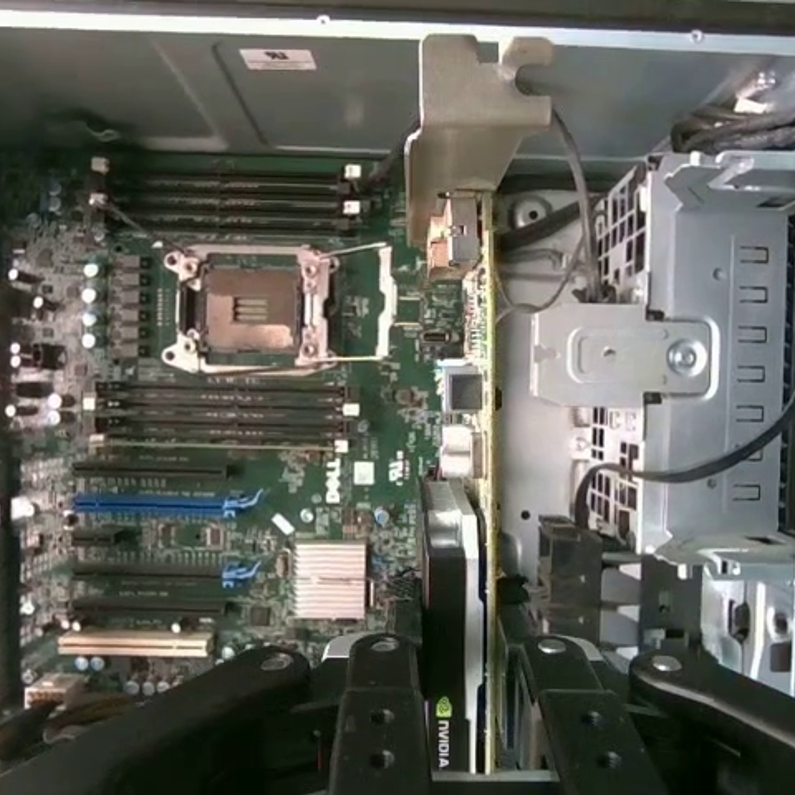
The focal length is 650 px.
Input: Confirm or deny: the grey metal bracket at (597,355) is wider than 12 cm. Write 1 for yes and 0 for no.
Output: 0
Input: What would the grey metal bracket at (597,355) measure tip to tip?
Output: 8.6 cm.
